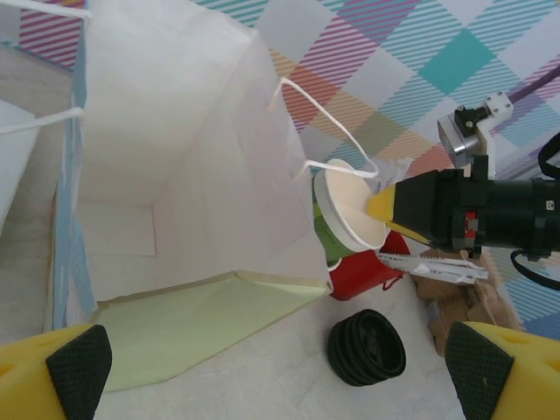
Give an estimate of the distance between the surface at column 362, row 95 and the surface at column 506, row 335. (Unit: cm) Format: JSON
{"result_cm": 56.1}
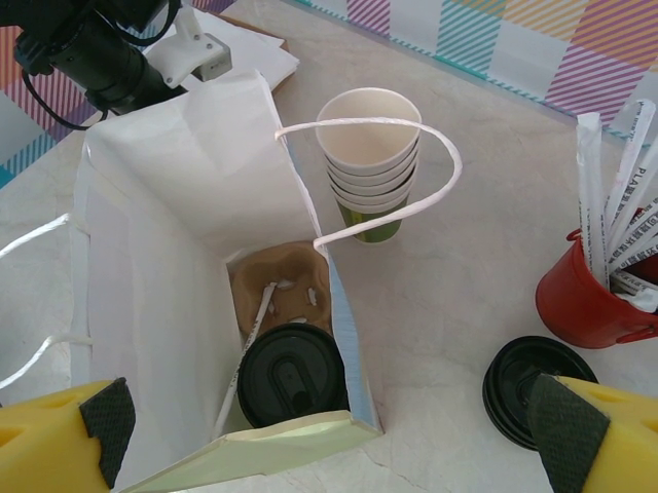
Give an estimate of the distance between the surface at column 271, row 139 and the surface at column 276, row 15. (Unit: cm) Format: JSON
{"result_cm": 52.2}
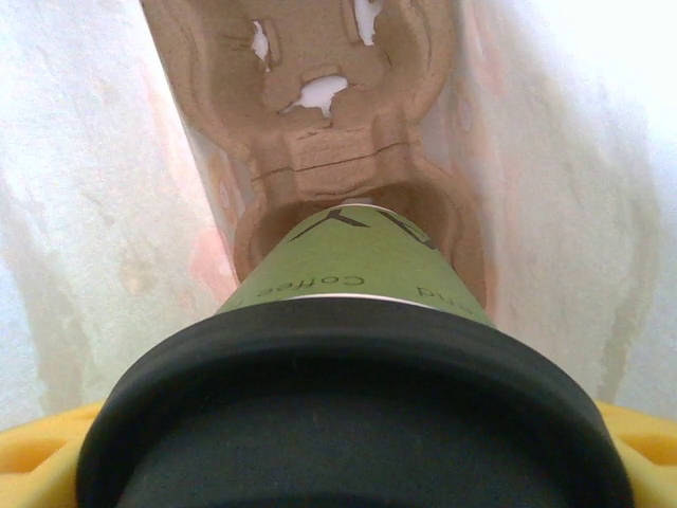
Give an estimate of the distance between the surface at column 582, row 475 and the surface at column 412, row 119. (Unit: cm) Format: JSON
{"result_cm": 14.7}
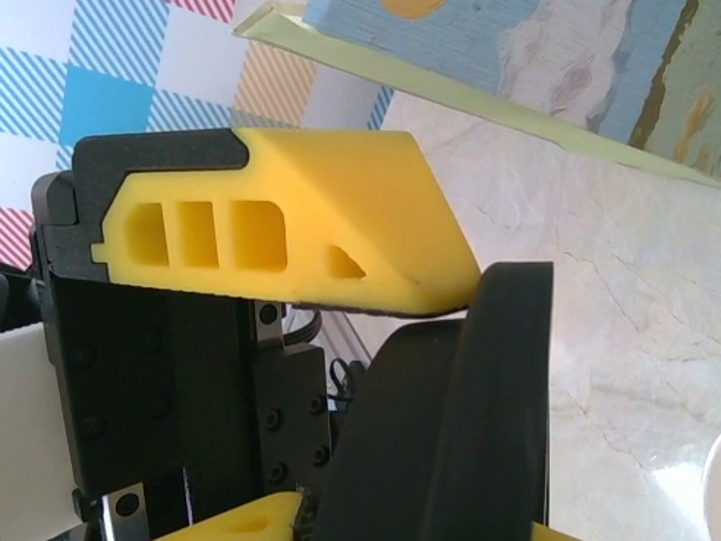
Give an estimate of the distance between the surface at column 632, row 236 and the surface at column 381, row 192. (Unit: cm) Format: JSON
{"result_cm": 33.7}
